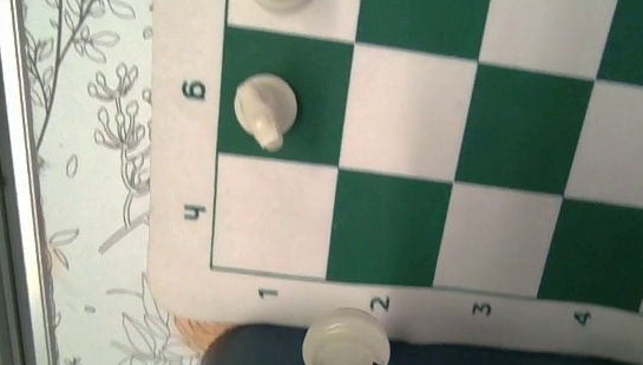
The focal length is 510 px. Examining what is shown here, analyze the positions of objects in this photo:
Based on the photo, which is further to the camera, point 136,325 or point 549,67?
point 136,325

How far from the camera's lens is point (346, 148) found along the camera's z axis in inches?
6.20

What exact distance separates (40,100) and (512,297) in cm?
16.3

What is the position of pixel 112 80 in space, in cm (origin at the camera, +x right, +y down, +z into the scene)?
(-6.1, -2.9, 15.4)

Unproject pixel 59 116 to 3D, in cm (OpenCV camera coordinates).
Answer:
(-7.8, -1.9, 15.7)

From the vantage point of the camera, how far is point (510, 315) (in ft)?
0.564

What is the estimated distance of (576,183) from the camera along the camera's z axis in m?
0.160

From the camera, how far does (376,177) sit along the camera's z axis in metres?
0.160

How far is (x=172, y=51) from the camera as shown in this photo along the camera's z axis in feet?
0.494

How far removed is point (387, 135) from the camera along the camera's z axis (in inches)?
6.16

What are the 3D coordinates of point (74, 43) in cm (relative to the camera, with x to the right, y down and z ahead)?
(-7.1, -4.0, 15.2)

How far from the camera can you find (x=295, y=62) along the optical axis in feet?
0.496

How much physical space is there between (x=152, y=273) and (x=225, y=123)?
0.183 ft

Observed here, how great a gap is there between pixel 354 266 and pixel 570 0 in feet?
0.336

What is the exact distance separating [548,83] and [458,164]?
3.6cm

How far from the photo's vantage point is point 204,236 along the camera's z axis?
0.164 metres

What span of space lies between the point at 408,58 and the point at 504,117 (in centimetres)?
3.5

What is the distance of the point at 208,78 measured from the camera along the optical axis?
15.2cm

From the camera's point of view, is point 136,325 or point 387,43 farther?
point 136,325

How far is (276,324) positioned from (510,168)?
0.093 metres
